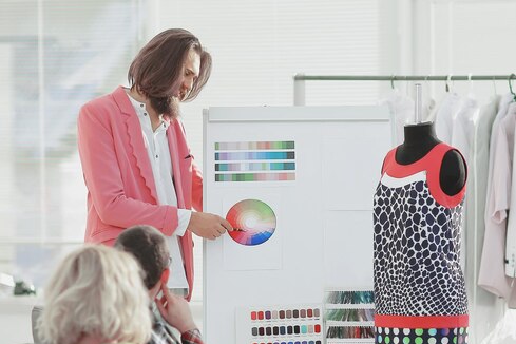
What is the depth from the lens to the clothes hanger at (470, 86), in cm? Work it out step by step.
Opposite edges: (470, 73), (470, 98)
Actual span across the line of sight ≈ 12.3 cm
Apparent span = 98 − 73 = 25 px
Focal length ≈ 1540 px
Depth = focal length × actual span ÷ apparent span = 1540 × 12.3 ÷ 25 = 757.7 cm
